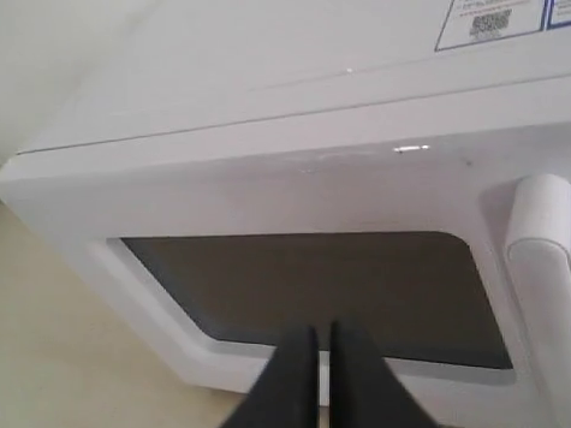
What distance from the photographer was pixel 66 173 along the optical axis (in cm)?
34.0

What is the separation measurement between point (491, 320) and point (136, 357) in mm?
418

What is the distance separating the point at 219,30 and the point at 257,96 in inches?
4.88

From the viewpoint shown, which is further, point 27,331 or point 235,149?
point 27,331

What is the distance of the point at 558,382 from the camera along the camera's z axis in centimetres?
24.5

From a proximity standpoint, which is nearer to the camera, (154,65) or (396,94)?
(396,94)

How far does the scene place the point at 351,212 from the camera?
0.27 meters

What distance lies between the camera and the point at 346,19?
33.3 cm

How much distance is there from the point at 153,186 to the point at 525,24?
0.635 feet

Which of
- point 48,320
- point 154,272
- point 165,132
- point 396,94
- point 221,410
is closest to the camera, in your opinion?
point 396,94

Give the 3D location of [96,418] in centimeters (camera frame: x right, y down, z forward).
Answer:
(-17.9, 19.5, 58.3)

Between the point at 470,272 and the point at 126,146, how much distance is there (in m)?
0.20

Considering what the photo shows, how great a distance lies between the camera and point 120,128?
35.6cm

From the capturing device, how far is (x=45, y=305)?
773 mm

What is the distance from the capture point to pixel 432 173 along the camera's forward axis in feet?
0.77

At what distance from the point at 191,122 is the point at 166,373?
0.34m

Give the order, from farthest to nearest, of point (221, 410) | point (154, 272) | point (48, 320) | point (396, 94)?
point (48, 320) > point (221, 410) > point (154, 272) > point (396, 94)

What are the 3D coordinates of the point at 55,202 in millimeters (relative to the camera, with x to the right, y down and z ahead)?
(-134, -7, 358)

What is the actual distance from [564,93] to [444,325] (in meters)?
0.16

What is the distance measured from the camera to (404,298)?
0.32 m

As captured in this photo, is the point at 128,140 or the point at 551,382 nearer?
the point at 551,382

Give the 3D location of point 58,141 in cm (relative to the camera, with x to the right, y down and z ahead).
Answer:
(-14.2, -4.6, 38.3)

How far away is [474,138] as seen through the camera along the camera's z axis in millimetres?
217
